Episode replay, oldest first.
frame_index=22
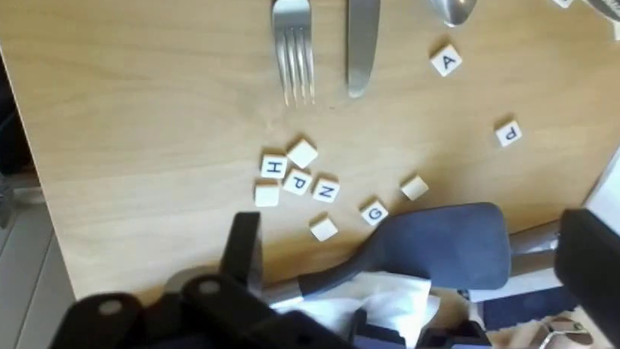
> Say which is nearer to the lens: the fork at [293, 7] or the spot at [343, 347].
The spot at [343, 347] is the nearer one.
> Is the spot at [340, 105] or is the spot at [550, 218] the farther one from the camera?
The spot at [550, 218].
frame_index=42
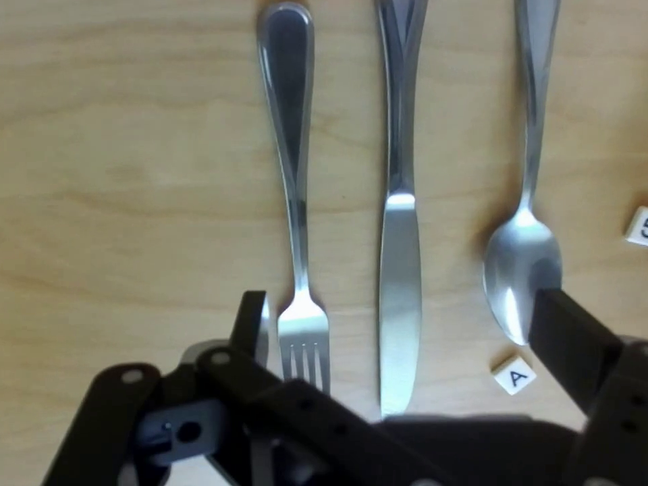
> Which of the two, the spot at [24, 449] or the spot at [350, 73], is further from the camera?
The farther one is the spot at [24, 449].
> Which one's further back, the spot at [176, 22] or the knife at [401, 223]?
I think the knife at [401, 223].
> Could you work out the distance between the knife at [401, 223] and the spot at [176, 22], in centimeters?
Somewhere around 13.6 cm.
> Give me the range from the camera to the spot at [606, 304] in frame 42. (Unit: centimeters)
Approximately 28.1 cm.
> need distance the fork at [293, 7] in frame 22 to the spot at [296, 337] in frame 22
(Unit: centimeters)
About 32.2 cm, straight-line.
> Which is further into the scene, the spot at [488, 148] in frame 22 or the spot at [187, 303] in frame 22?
The spot at [488, 148] in frame 22, it's more distant.
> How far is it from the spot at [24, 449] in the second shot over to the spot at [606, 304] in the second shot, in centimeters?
Roughly 33.5 cm in a straight line.
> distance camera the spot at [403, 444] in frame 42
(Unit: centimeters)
Close to 8.6 cm.
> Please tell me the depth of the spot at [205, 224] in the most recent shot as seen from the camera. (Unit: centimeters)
Roughly 23.9 cm from the viewpoint.
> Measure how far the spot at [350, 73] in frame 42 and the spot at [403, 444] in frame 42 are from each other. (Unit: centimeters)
About 17.5 cm apart.
